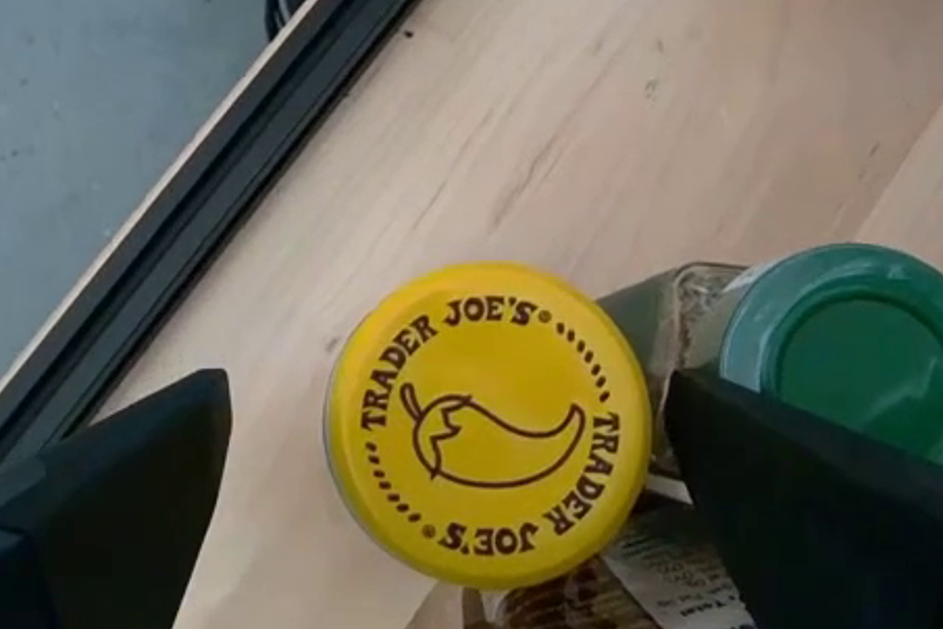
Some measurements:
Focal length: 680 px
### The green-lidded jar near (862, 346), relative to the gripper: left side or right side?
right

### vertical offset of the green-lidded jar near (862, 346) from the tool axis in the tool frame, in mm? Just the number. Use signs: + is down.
-15

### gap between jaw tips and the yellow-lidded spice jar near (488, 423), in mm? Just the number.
17

